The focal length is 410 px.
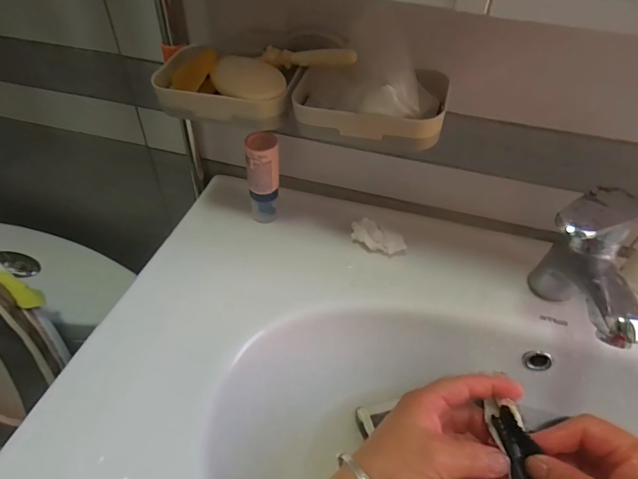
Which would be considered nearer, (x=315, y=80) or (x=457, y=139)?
(x=315, y=80)

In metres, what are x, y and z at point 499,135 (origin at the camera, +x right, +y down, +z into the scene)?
(0.182, -0.105, 0.417)

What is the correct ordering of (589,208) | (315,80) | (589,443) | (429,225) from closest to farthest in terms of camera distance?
(589,443) < (589,208) < (315,80) < (429,225)

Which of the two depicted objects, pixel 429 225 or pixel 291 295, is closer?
pixel 291 295

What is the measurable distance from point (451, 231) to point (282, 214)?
207mm

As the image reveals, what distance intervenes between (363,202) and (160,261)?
0.249m

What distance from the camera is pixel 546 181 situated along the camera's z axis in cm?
44.8

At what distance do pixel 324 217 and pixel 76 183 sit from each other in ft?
1.554

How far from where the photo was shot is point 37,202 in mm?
783

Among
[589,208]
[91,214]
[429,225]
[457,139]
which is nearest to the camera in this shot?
[589,208]

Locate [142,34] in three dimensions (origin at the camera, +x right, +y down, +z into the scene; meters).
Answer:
(-0.194, -0.225, 0.455)

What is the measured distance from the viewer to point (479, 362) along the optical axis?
0.435 metres

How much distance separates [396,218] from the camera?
51.1cm

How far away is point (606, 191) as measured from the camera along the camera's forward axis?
1.174 feet

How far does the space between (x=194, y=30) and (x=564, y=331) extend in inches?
19.15

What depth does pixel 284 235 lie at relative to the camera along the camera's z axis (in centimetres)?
49.6

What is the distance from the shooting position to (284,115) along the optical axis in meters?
0.371

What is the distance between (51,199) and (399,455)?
779mm

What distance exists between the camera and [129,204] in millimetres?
665

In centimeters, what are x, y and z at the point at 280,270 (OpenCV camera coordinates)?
(-4.3, 3.6, 46.8)

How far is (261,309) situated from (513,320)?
26.2 cm

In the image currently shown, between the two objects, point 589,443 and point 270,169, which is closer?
point 589,443

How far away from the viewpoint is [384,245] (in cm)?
46.0
